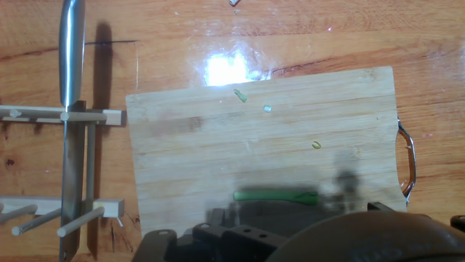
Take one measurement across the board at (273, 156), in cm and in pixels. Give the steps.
Physical size ≈ 32.4 cm
Edge pixels: (135, 172), (395, 143)
Size in pixels = √((395 − 135)² + (172 − 143)²) = 262 px
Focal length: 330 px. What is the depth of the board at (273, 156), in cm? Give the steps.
Distance from the camera = focal length × physical size / size in pixels = 330 × 32.4 / 262 = 40.8 cm
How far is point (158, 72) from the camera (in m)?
0.42
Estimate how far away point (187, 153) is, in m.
0.41
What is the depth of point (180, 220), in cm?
41.3
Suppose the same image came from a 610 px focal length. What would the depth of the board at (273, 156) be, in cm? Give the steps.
Distance from the camera = focal length × physical size / size in pixels = 610 × 32.4 / 262 = 75.4 cm
